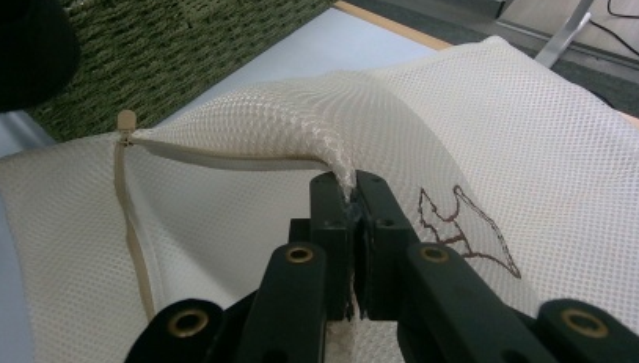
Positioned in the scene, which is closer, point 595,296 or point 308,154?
point 308,154

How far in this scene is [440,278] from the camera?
0.206 ft

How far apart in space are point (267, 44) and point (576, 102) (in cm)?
31.1

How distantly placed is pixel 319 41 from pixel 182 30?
0.16 meters

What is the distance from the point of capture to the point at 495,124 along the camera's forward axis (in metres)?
0.30

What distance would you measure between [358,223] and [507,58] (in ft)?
1.11

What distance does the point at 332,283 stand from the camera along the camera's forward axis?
7.6 cm

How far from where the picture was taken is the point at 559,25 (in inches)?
57.48

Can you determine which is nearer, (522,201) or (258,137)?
(258,137)

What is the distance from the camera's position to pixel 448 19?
1520 mm

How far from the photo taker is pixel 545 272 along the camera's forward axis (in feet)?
0.75

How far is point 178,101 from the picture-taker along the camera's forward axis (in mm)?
334

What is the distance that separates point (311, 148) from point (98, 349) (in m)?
0.20

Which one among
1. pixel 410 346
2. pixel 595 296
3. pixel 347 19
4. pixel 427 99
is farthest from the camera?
pixel 347 19

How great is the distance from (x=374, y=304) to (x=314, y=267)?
19mm

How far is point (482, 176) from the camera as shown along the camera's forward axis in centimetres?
27.0

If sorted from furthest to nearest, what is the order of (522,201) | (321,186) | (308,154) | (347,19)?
(347,19) → (522,201) → (308,154) → (321,186)

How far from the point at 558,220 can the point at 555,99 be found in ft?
0.42

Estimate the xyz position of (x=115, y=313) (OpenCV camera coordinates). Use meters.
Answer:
(-0.130, 0.084, 0.215)

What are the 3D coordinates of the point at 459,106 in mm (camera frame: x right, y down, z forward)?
(129, -70, 315)

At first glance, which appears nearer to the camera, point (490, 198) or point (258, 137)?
point (258, 137)

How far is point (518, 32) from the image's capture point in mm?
1450

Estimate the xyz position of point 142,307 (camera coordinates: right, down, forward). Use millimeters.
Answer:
(-112, 79, 214)
